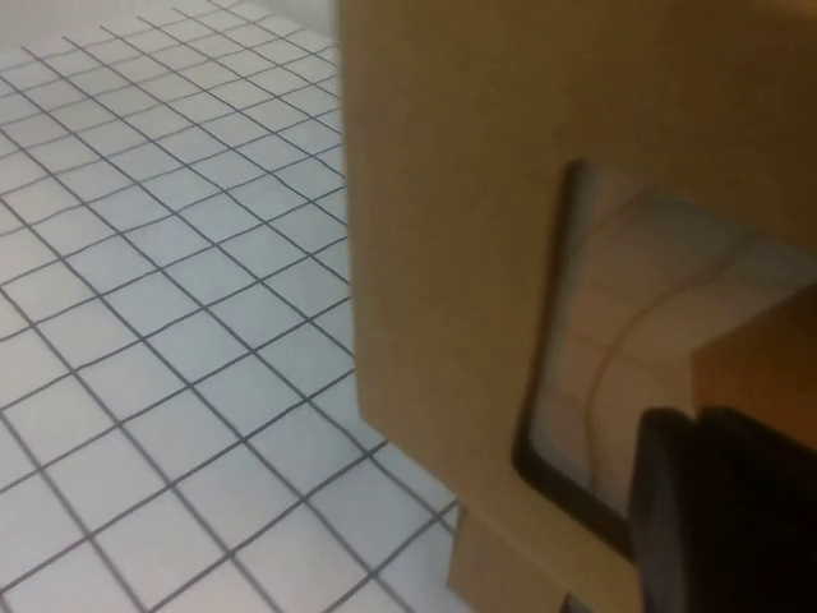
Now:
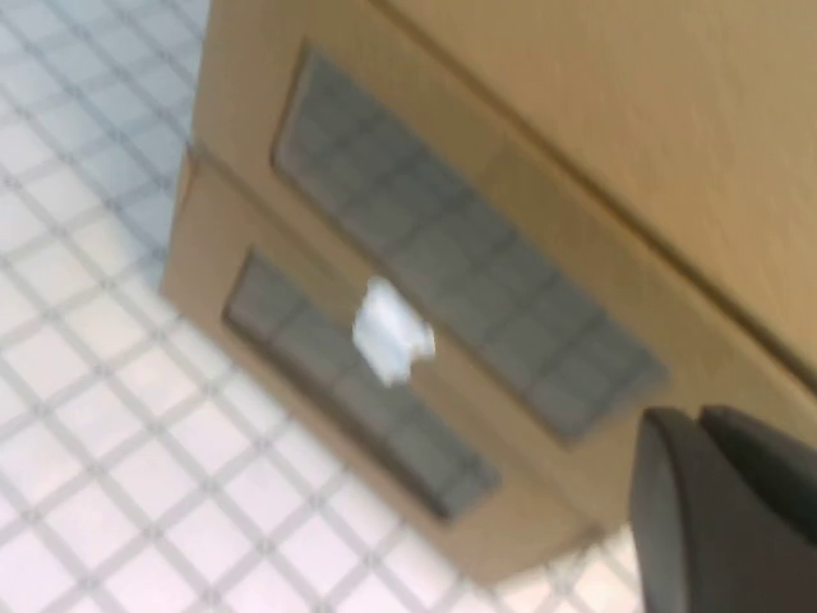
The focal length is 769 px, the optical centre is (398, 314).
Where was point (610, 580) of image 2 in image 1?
out of view
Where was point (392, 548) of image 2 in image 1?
out of view
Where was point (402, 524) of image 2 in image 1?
out of view
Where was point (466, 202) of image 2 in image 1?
out of view
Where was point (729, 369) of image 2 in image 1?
out of view
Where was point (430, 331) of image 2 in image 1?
out of view
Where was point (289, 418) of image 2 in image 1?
out of view
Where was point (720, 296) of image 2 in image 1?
out of view
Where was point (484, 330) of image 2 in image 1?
out of view
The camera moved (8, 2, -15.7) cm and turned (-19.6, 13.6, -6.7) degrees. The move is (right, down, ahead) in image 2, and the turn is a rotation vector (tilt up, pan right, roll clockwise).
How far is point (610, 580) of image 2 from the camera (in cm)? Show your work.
Same point in image 1: out of view, so can't triangulate
Depth by eye ≈ 49.4 cm
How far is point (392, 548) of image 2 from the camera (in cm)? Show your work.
Same point in image 1: out of view, so can't triangulate
Depth by eye ≈ 46.0 cm
